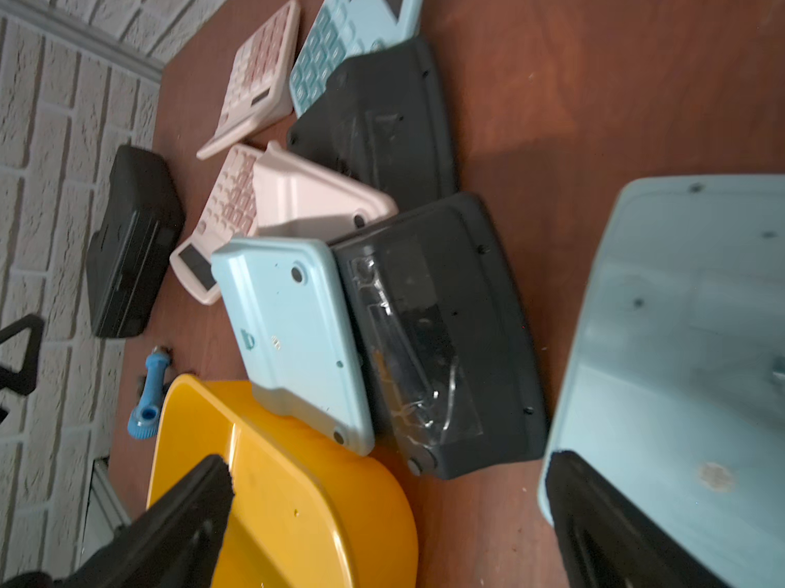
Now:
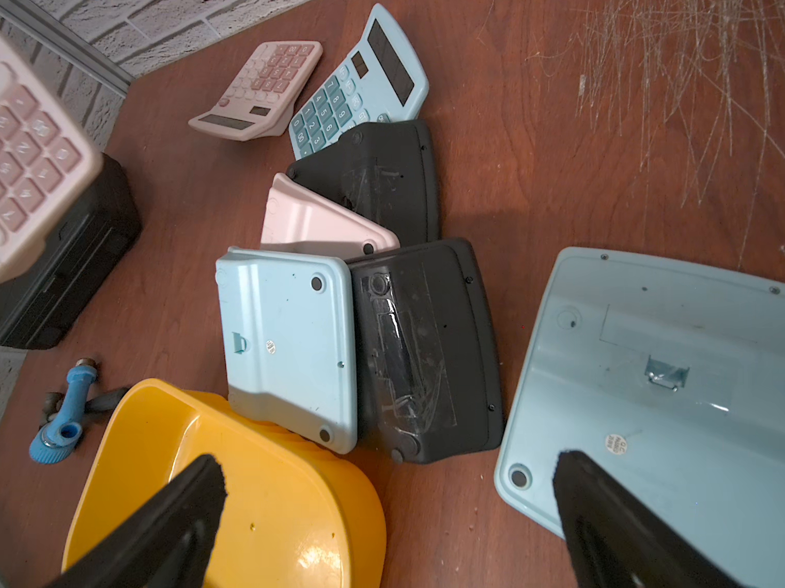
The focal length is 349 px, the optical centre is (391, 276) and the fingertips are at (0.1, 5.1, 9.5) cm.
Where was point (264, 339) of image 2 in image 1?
[267, 334]
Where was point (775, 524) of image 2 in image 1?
out of view
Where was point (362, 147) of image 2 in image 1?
[349, 91]
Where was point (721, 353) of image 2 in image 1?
out of view
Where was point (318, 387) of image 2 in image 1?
[324, 387]
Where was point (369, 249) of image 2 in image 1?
[360, 222]
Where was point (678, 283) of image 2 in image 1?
out of view
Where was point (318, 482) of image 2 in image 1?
[315, 494]
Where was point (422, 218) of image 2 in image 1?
[432, 167]
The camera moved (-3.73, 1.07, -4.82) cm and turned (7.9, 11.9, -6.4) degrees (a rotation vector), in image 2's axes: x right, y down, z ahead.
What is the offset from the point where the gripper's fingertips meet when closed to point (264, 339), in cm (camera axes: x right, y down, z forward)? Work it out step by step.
Same point in image 1: (267, 334)
Lens distortion: small
With the camera's turn undone = (267, 334) rotated by (-7.9, -11.9, 6.4) degrees = (162, 373)
Shift in x = 162 - 264 = -102 px
Pixels from centre = 162 - 391 = -229 px
Depth = (focal length × move right - pixels from centre × move ahead) / shift = (349 × (-3.73) - (-229) × (-4.82)) / (-102) = (-1301.77 - 1103.78) / (-102) = -2405.55 / (-102) = 23.6 cm
Right of the camera ≈ -8.6 cm
Down from the camera ≈ 4.0 cm
From the fingertips = (right, down, depth) - fingertips = (-8.6, 4.0, 23.6) - (0.1, 5.1, 9.5) = (-8.7, -1.1, 14.1) cm
Is that point where the fingertips would close? no
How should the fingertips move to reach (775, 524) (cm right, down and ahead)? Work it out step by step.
Same point in image 1: out of view, so can't triangulate
Estimated depth ≈ 14.2 cm
Right of the camera ≈ 15.7 cm
Down from the camera ≈ 9.5 cm
From the fingertips = (right, down, depth) - fingertips = (15.7, 9.5, 14.2) - (0.1, 5.1, 9.5) = (15.6, 4.4, 4.7) cm
Is that point where the fingertips would close? no
